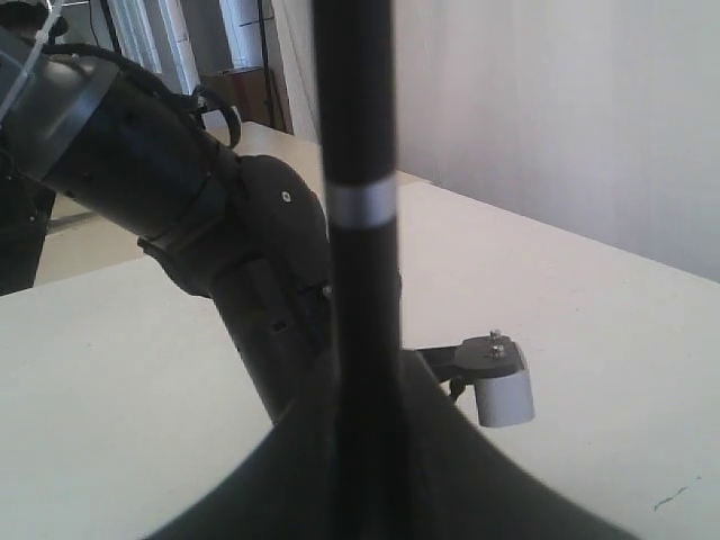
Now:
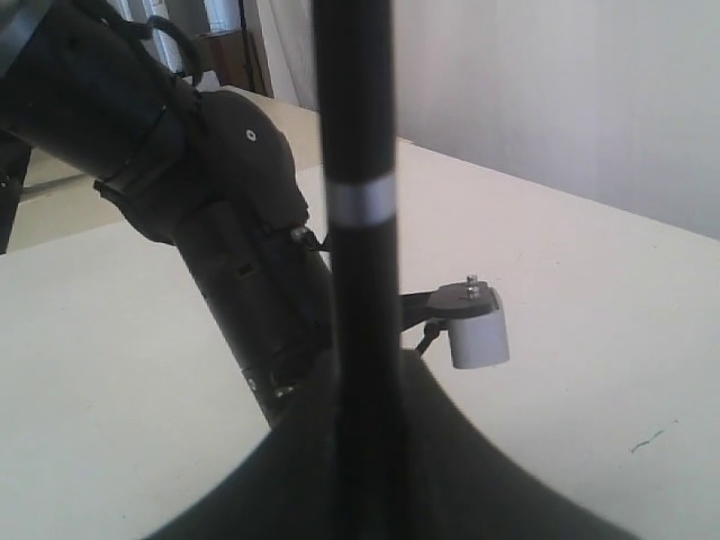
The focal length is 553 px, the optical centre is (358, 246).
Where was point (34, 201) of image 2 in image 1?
[60, 235]
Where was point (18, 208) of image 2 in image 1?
[45, 241]
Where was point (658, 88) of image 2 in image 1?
[676, 137]
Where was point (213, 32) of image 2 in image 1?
[235, 68]
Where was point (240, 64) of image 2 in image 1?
[261, 100]
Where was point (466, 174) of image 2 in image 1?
[484, 216]
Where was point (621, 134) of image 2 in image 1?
[639, 180]
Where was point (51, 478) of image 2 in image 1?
[76, 518]
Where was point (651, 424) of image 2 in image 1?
[674, 480]
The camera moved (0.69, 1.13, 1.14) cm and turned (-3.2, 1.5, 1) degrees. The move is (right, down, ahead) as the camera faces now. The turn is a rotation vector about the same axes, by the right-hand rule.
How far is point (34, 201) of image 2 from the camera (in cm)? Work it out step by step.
Same point in image 1: (60, 235)
Lens distortion: small
Corrected for the turn = (60, 235) rotated by (3.2, -1.5, -1) degrees = (40, 209)
Shift in y = 209 - 201 = 8 px, too small to triangulate
Estimated depth: about 109.6 cm
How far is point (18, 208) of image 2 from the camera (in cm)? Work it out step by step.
Same point in image 1: (45, 241)
Lens distortion: small
Corrected for the turn = (45, 241) rotated by (3.2, -1.5, -1) degrees = (25, 215)
Shift in x = 25 - 18 = 7 px, too small to triangulate
Estimated depth: about 106.8 cm
